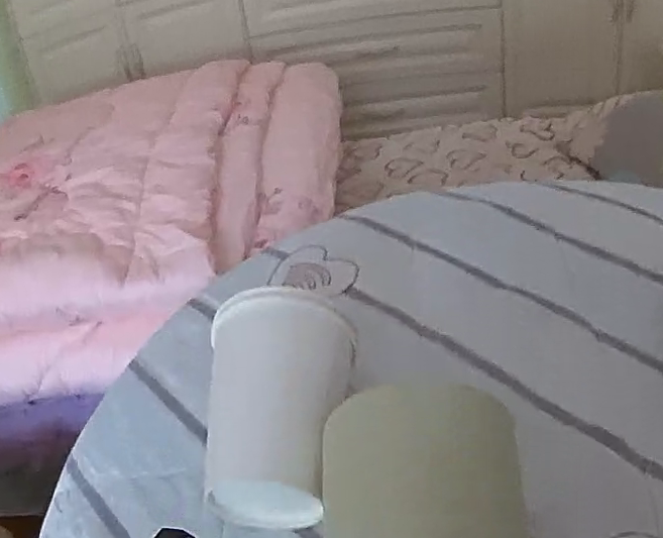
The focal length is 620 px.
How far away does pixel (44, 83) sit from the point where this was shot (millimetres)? 1910
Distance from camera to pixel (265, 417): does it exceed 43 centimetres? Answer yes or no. no
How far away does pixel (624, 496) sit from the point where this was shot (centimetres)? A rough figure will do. 23
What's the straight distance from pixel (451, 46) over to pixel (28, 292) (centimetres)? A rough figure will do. 148
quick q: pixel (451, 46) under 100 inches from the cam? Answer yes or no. yes
